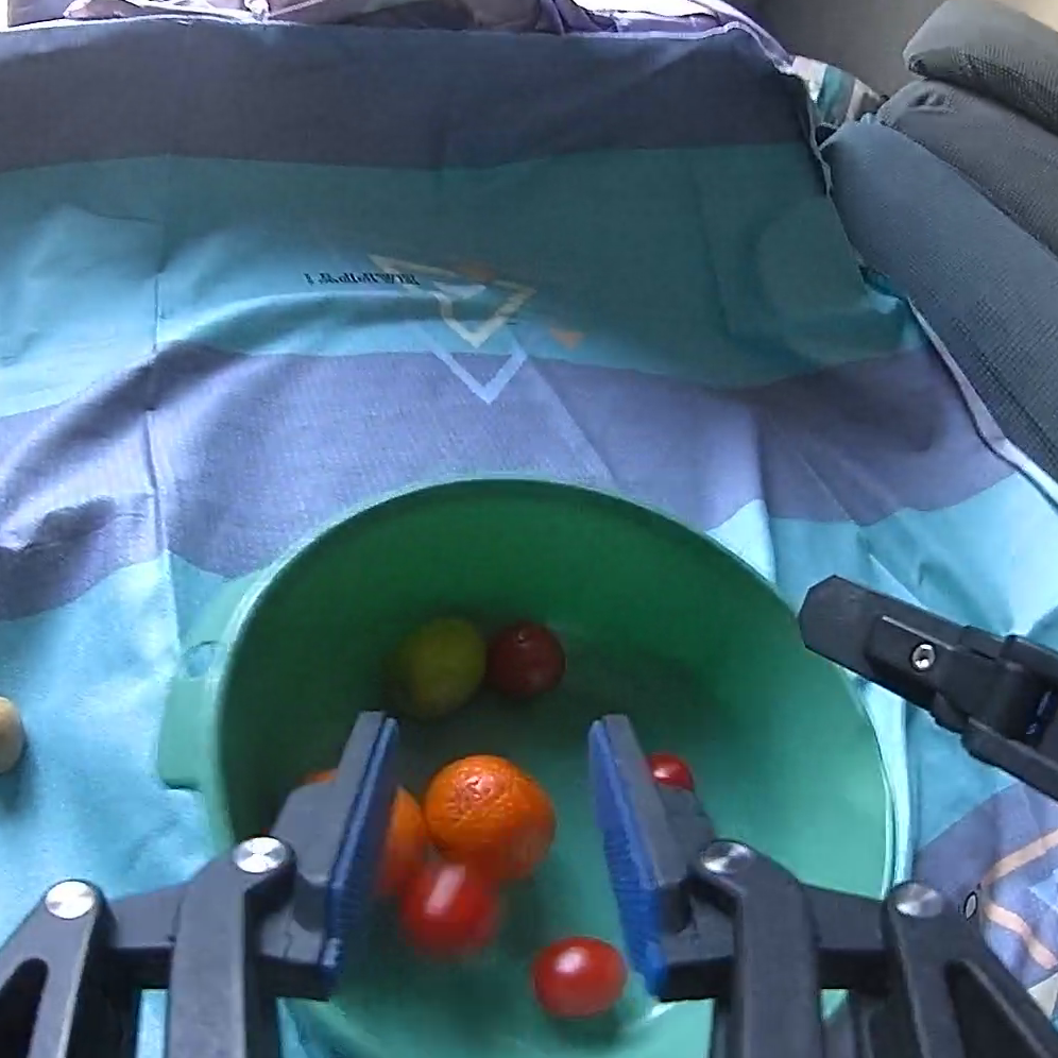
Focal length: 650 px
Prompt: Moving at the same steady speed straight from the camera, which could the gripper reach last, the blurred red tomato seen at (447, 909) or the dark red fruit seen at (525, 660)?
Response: the dark red fruit

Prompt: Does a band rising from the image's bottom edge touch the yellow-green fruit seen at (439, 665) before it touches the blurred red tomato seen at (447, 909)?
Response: no

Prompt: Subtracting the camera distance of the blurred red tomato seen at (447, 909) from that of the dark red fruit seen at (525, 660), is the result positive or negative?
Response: positive

